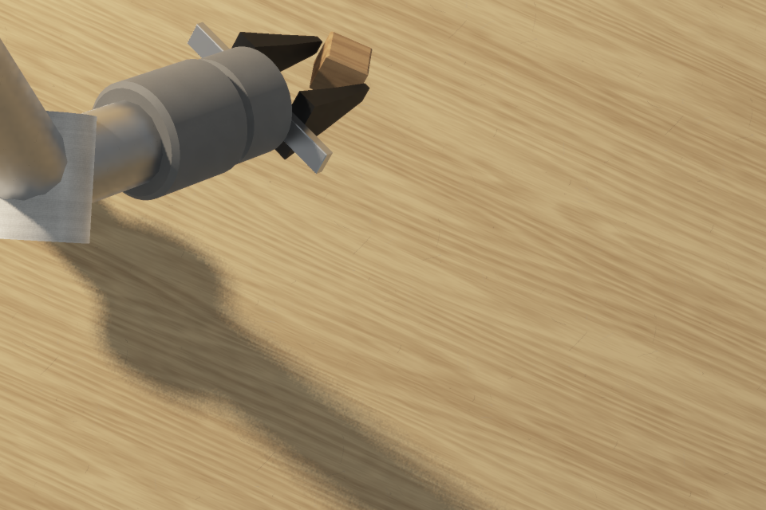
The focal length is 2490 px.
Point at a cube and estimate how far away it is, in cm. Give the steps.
Position in the image: (340, 63)
Edge pixels: (316, 57), (366, 79)
Span in the image = √((366 - 316)² + (79 - 57)²) = 55 px
Physical span ≈ 3.2 cm
Depth = focal length × physical span / span in the image = 2490 × 3.2 / 55 = 144.9 cm
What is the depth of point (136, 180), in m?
1.285
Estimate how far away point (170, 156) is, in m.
1.287
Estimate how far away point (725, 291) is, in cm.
175.4
